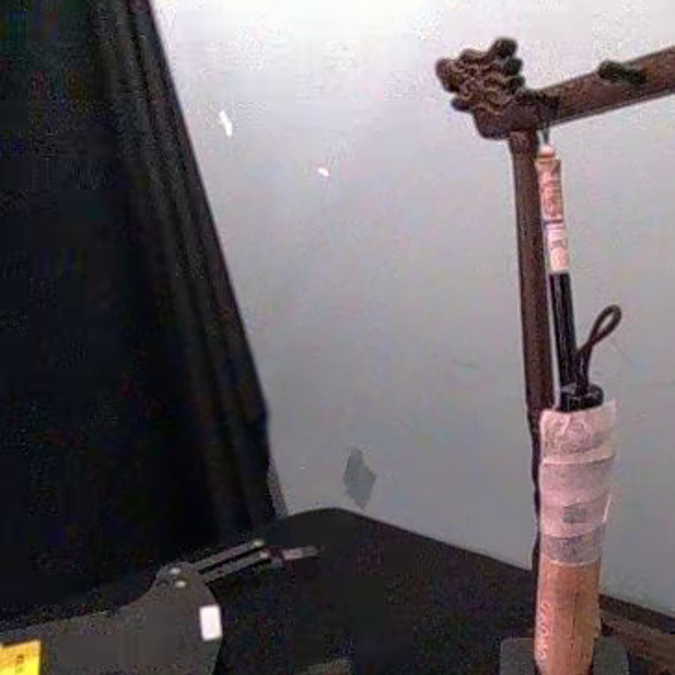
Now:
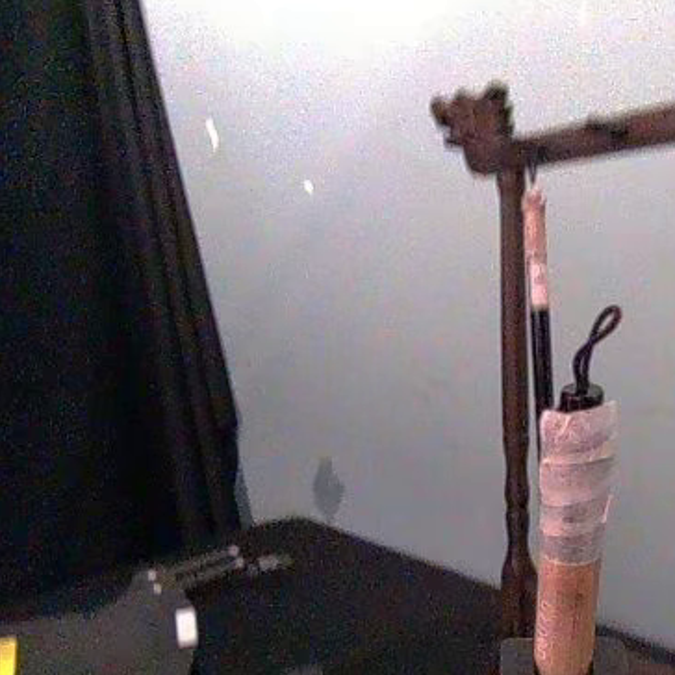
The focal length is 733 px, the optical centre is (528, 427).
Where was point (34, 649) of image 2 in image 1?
[58, 651]
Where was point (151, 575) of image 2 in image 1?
[174, 572]
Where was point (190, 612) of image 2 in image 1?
[213, 608]
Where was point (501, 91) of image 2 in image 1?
[508, 47]
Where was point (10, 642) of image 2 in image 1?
[34, 644]
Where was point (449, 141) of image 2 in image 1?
[458, 107]
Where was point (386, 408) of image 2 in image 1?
[412, 393]
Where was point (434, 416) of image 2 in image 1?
[461, 398]
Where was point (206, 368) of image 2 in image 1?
[233, 361]
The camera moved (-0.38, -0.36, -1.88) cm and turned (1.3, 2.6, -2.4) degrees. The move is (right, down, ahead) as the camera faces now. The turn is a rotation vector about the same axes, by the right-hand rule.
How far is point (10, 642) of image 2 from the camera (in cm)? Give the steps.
Match in image 1: (34, 644)
Lens distortion: too large to triangulate
Estimated depth ~ 31.0 cm
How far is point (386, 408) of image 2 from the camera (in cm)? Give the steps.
Match in image 1: (412, 393)
Lens distortion: small
Corrected for the turn = (412, 393) rotated by (-1.3, -2.6, 2.4) degrees = (379, 404)
Disparity in x = 379 - 386 = -7 px, too small to triangulate
Estimated depth ~ 71.2 cm
